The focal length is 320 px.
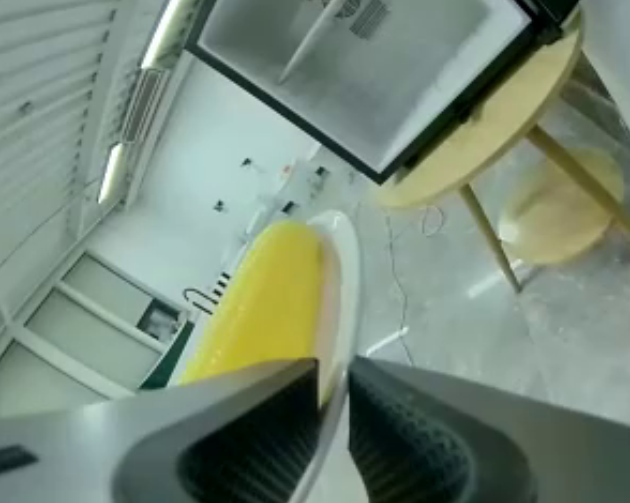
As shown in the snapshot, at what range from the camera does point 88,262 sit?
15.523 ft

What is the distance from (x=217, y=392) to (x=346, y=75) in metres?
0.74

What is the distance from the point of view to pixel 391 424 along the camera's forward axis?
86 millimetres

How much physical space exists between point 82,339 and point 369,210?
4564 mm

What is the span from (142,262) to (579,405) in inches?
223.76

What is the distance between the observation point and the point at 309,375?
105mm

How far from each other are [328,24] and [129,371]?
5.36 meters

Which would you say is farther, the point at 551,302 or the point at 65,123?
the point at 65,123

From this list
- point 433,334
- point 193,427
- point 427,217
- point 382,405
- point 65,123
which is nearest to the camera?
point 193,427

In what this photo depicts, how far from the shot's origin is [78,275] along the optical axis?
4.58 m

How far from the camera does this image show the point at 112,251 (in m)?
4.94

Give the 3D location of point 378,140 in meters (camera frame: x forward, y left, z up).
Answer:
(0.654, -0.134, 0.238)

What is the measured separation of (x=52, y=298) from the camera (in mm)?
4171

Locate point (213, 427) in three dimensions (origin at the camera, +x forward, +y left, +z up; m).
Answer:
(0.070, 0.023, -0.040)

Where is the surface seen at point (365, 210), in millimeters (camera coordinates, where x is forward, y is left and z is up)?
(2572, -406, 327)

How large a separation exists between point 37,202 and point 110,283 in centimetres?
193.2

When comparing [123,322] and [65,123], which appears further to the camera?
[123,322]

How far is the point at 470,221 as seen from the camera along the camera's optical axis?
4.711ft

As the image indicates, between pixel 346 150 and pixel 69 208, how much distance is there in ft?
16.34

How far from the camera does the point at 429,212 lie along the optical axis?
1.78 meters

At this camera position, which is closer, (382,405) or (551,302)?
(382,405)

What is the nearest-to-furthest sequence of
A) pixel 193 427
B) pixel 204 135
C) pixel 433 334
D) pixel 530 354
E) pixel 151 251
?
pixel 193 427, pixel 530 354, pixel 433 334, pixel 204 135, pixel 151 251

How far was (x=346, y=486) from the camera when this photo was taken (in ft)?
4.15
